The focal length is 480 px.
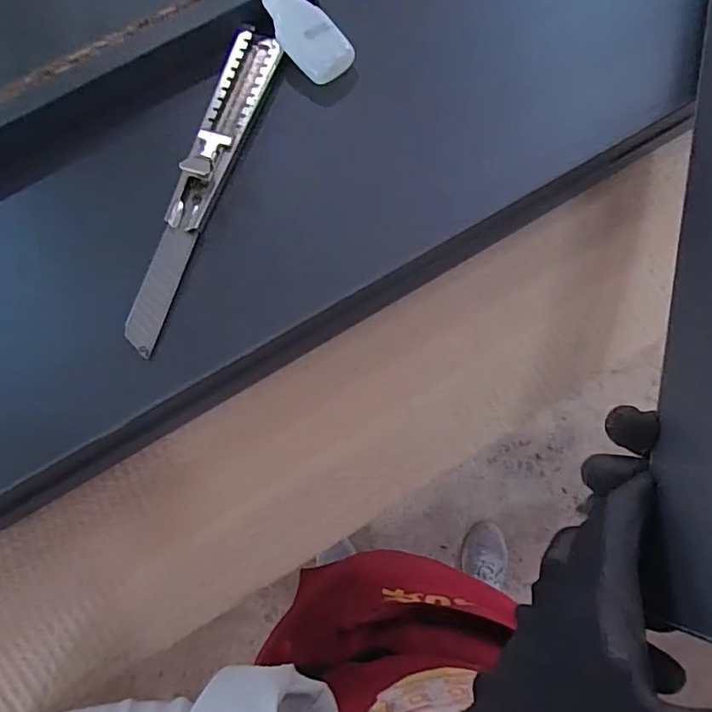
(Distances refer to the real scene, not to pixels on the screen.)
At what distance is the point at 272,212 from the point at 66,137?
14.1cm

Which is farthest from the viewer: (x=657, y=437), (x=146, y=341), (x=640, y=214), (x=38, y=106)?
(x=640, y=214)

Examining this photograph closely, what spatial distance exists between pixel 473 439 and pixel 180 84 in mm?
291

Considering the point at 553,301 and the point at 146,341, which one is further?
the point at 553,301

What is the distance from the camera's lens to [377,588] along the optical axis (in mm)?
501

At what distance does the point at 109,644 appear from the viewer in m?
0.258

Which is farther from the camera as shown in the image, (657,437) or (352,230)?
(352,230)

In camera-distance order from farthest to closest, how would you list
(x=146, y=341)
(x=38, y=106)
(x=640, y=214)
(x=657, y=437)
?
(x=640, y=214), (x=38, y=106), (x=146, y=341), (x=657, y=437)

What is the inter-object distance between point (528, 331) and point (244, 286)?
0.167 m

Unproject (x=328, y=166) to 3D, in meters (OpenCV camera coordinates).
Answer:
(-0.017, -0.115, 0.294)

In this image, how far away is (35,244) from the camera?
0.303 metres

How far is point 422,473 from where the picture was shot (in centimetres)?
27.5

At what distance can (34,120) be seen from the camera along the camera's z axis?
0.899ft

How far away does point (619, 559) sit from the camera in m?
0.181

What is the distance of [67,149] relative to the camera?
306mm

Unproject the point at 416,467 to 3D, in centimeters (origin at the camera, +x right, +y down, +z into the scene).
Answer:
(3.5, 6.3, 27.6)

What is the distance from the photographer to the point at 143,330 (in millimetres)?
248

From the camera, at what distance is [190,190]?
10.60 inches

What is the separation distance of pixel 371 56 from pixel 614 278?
20.0 centimetres

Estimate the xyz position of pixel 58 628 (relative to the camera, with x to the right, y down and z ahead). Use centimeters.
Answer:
(-15.5, 14.1, 25.2)

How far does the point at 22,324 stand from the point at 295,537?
210 millimetres

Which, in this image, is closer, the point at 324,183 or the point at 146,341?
the point at 146,341

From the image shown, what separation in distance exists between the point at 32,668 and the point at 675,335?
14.33 inches
